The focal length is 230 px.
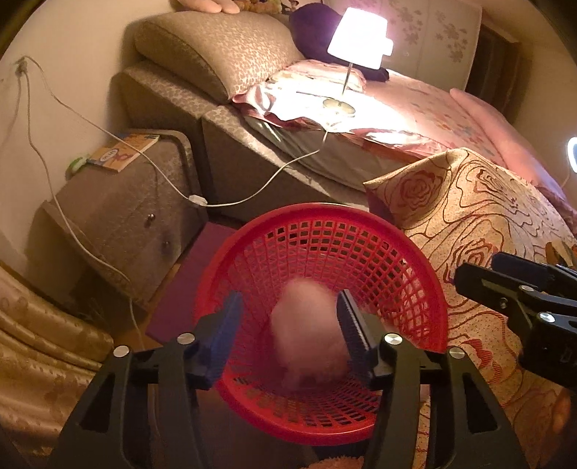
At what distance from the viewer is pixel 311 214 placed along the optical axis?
22.2cm

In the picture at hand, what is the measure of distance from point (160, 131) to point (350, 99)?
2.211ft

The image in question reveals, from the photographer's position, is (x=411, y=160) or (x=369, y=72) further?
(x=369, y=72)

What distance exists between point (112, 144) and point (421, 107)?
51.39 inches

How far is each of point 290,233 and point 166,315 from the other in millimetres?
253

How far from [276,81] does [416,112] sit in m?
0.584

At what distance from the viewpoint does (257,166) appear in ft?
2.131

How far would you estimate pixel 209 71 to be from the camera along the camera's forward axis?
0.547m

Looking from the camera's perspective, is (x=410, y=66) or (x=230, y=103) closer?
(x=230, y=103)

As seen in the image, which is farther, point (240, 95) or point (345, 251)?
point (240, 95)

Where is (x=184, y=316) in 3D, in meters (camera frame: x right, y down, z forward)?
(-0.164, 0.129, 0.316)

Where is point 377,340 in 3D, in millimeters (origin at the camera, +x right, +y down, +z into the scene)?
(34, 40, 75)

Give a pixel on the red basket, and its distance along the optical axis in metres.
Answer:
[427, 290], 0.177 metres

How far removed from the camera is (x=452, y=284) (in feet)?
0.542

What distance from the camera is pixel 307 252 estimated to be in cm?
24.7

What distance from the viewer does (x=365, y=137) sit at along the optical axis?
1.853 feet

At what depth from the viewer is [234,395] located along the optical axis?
11.6 centimetres

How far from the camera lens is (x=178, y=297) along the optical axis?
0.334m
